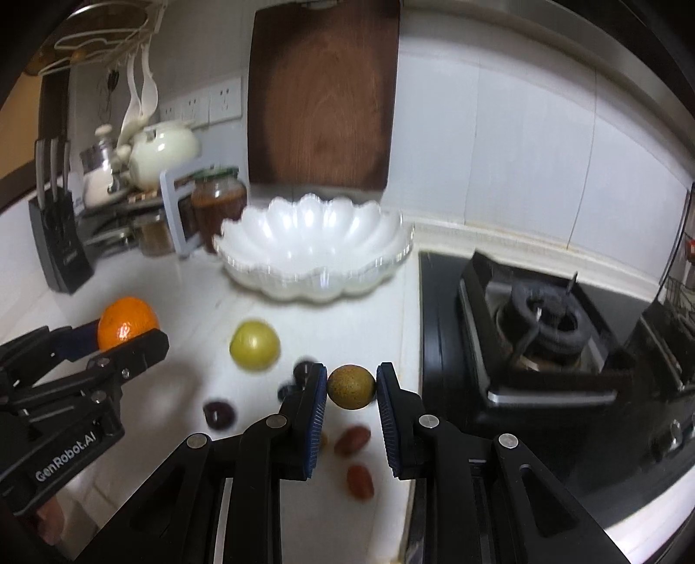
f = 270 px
I need to know: is the point at x=512, y=243 nearer the camera than the point at x=175, y=214 is?
=> No.
how far away is the point at x=476, y=323 from the camera in this shot
Report lengths in inches. Digits only.
=> 10.3
What distance is the point at x=260, y=350 from the camera at? Report lengths in inches. Digits only.
=> 8.7
What is the distance between the camera and the point at x=359, y=102? Report lengths in inches. Digits only.
=> 13.8
Camera distance of the point at x=278, y=250? Report lengths in inches. Digits only.
=> 16.8
How far is the point at x=512, y=243 from the point at x=476, y=323? Report lengths in inches. Digits only.
=> 11.7
Tell me the distance from the camera to the point at x=532, y=209. Report lengths in inches. Digits only.
=> 16.3
What's the 3D distance the point at x=175, y=214 to the point at x=532, y=209? Report lengths in inches. Digits only.
=> 25.6
